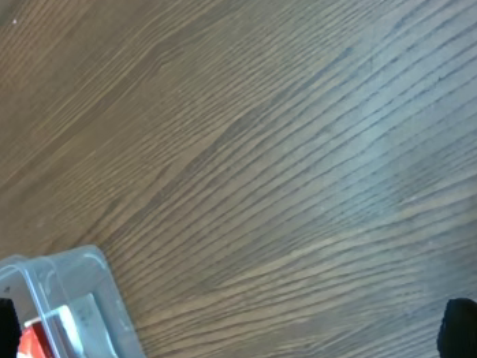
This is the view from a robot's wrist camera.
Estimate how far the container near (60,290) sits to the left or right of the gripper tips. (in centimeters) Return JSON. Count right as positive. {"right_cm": -14.9}
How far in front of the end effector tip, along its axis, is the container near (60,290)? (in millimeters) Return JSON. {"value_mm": 244}
